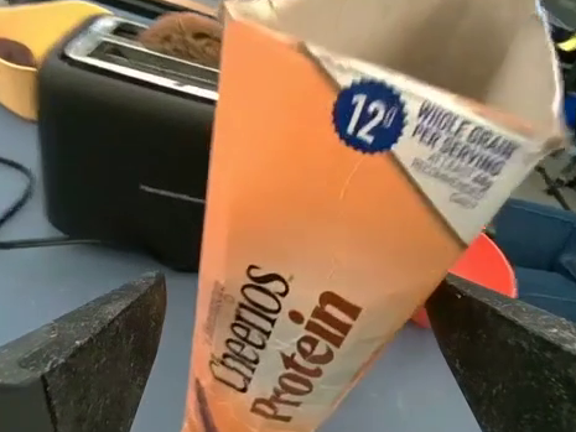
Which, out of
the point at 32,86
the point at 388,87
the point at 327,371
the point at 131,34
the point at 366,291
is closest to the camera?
the point at 388,87

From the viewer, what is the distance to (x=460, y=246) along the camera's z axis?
7.8 cm

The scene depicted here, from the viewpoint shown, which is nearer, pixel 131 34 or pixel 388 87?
pixel 388 87

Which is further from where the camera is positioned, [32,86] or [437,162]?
[32,86]

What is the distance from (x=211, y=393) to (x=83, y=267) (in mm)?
271

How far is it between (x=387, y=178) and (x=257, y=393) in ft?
0.285

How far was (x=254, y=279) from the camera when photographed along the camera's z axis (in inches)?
3.94

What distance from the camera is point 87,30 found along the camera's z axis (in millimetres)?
309

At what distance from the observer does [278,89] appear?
72mm

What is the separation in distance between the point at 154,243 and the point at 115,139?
0.360 feet

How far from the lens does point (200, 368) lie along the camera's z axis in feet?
0.457

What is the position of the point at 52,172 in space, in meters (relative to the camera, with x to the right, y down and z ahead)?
(-0.195, -0.036, 0.322)

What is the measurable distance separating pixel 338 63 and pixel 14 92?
1.679 feet

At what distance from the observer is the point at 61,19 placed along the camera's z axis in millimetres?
563

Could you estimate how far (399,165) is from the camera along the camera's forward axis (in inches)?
2.81

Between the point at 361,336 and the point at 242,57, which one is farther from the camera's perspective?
the point at 361,336

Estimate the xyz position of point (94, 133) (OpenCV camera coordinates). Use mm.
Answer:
(-145, -62, 294)

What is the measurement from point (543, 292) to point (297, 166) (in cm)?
67.2

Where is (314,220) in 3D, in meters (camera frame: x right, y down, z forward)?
(0.005, 0.001, 0.084)

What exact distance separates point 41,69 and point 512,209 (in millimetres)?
761

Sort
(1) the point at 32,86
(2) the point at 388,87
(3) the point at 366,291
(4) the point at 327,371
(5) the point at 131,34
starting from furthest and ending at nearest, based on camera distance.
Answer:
(1) the point at 32,86
(5) the point at 131,34
(4) the point at 327,371
(3) the point at 366,291
(2) the point at 388,87

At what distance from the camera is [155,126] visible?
29.0cm

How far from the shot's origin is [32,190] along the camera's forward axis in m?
0.400
